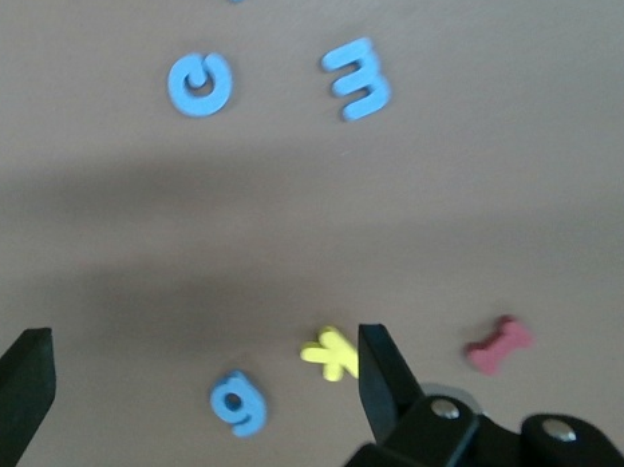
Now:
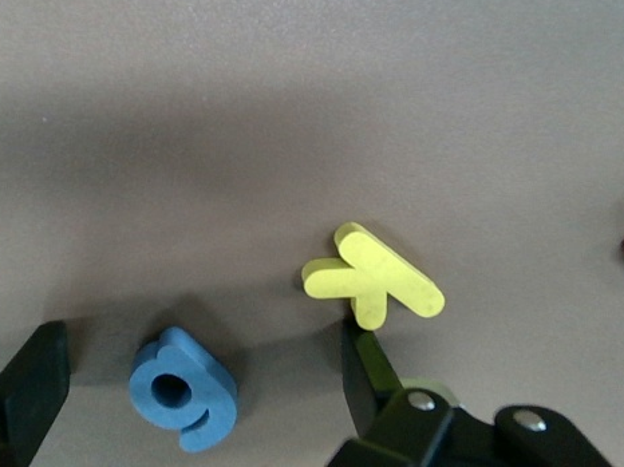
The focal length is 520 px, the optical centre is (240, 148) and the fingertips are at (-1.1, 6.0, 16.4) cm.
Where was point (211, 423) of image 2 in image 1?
[251, 422]
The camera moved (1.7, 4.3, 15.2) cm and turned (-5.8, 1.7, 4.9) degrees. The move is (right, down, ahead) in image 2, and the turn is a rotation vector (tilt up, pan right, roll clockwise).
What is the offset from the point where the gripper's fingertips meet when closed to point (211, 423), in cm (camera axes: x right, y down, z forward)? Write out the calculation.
Same point in image 1: (251, 422)
Lens distortion: small
Without the rotation = (251, 422) rotated by (5.8, -1.7, -4.9) degrees = (256, 357)
Shift in y = 357 - 423 = -66 px
Pixels from centre = 357 - 148 = 209 px
Depth = (focal length * move down - pixels from centre * move ahead) / shift = (520 * 4.3 - 209 * 15.2) / (-66) = (2236 - 3176.8) / (-66) = -940.8 / (-66) = 14.3 cm
Right of the camera = (x - centre x) * depth / focal length = (211 - 240) * 14.3 / 520 = -0.8 cm
Down from the camera = (y - centre y) * depth / focal length = (423 - 148) * 14.3 / 520 = 7.6 cm
From the fingertips = (right, down, depth) - fingertips = (-0.8, 7.6, 14.3) - (-1.1, 6.0, 16.4) = (0.3, 1.6, -2.1) cm
Between the fingers? maybe
